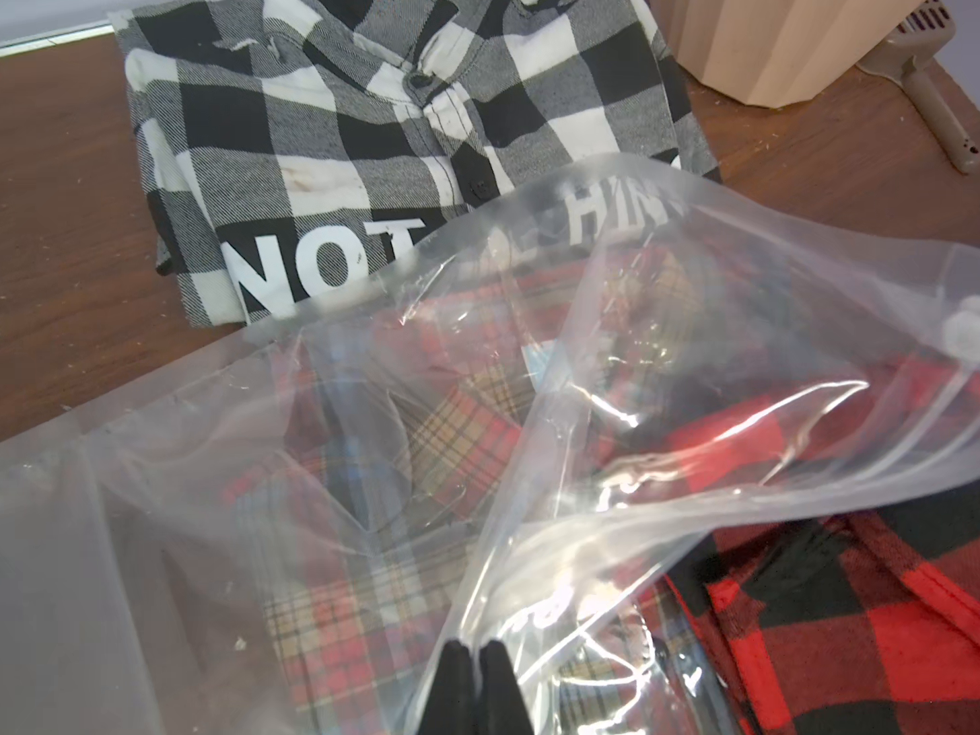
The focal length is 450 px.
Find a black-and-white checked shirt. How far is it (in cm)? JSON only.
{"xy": [348, 100], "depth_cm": 25.5}
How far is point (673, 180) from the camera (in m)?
0.268
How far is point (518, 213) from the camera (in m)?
0.246
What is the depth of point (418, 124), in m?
0.261
